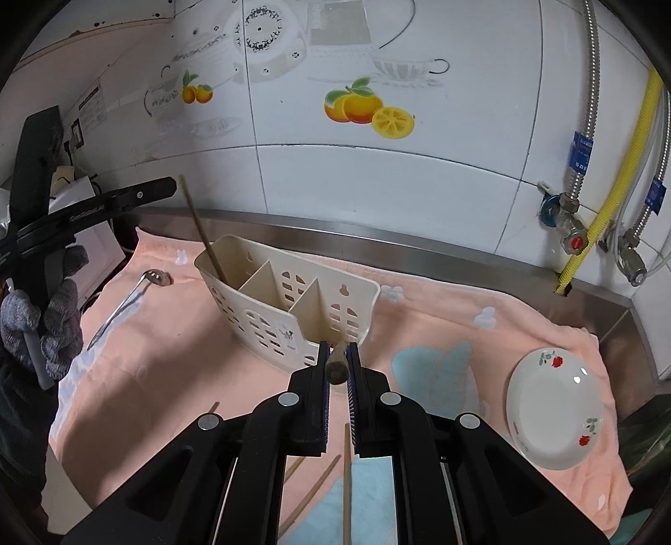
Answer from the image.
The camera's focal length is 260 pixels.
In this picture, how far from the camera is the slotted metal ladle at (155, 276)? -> Approx. 0.408 meters.
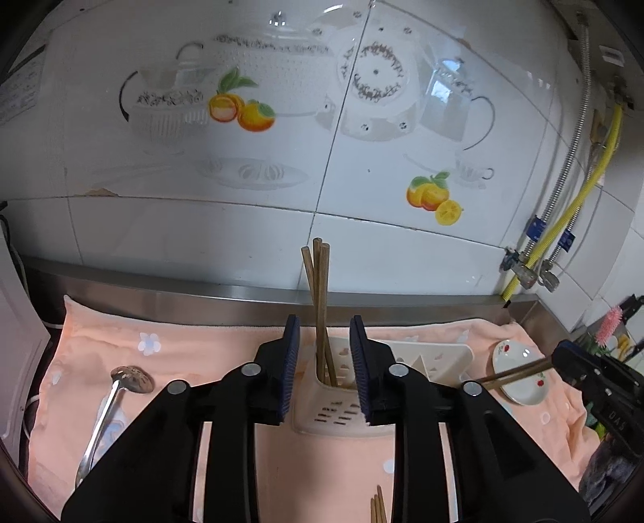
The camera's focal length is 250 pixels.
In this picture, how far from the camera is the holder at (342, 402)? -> Approx. 0.202 meters.
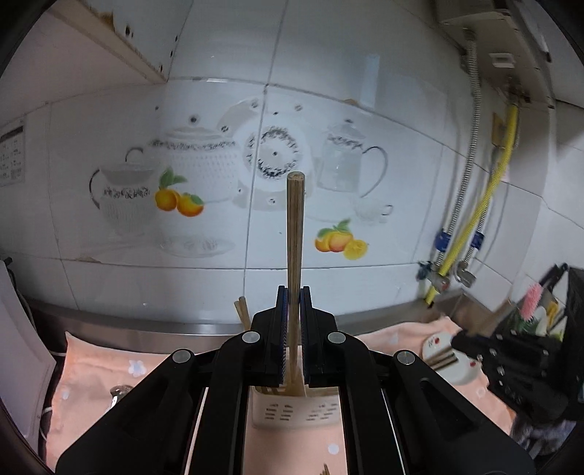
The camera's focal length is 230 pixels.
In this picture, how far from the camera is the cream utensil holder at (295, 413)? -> Approx. 0.239 meters.
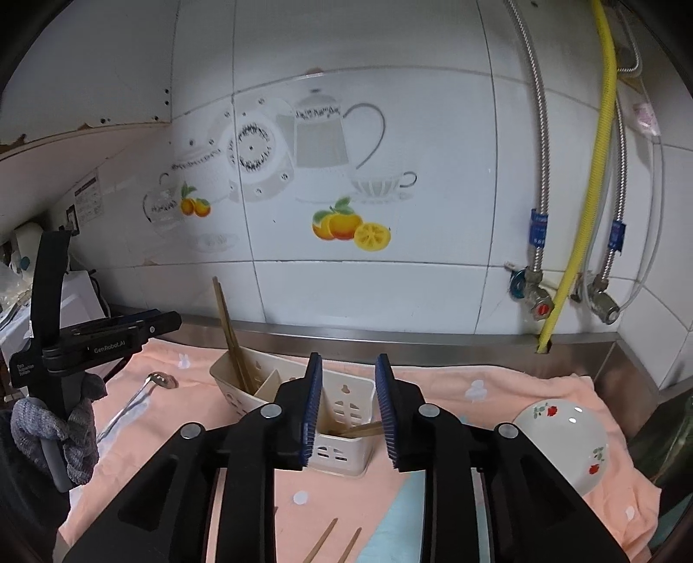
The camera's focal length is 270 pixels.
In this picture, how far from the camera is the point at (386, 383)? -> Approx. 0.097 meters.
